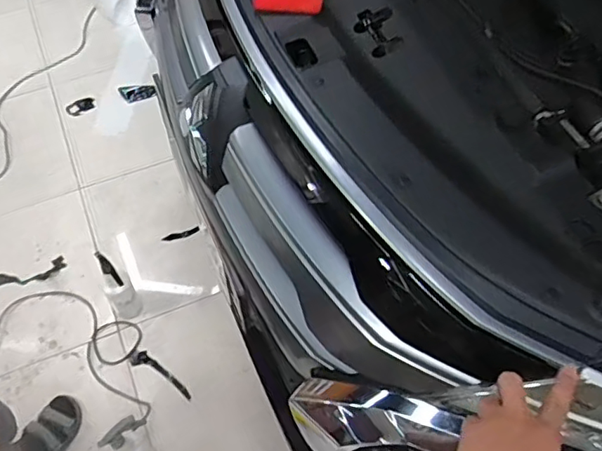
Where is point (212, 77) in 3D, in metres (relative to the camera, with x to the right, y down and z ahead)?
(-0.132, -0.221, 0.822)

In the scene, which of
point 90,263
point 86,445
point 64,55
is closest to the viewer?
point 86,445

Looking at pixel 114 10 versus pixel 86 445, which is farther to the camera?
pixel 114 10

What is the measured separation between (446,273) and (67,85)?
2075 mm

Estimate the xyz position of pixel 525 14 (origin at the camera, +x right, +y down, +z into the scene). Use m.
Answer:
(0.362, -0.340, 0.899)

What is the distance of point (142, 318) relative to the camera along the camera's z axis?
1679 millimetres

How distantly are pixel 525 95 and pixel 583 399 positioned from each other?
403mm

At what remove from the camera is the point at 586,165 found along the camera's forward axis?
0.722 meters

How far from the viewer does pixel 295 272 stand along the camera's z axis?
0.705m

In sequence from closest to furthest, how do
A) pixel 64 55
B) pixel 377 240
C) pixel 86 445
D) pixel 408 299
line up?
1. pixel 377 240
2. pixel 408 299
3. pixel 86 445
4. pixel 64 55

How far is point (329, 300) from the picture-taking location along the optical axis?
663mm

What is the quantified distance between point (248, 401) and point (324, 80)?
1.007 metres

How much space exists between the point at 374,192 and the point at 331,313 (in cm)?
15.3

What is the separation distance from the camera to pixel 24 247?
6.009 ft

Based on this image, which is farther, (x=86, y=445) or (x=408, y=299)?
(x=86, y=445)

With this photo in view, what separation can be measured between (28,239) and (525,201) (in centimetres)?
168.9

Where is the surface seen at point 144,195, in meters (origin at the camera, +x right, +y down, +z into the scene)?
(-0.561, -0.108, 1.971)

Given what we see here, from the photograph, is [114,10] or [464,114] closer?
[464,114]

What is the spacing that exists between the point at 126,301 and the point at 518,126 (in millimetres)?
1314

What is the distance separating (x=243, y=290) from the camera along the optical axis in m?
0.795

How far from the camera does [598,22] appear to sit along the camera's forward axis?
903mm

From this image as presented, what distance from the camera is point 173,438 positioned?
1.522 m

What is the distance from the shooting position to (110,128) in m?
2.145
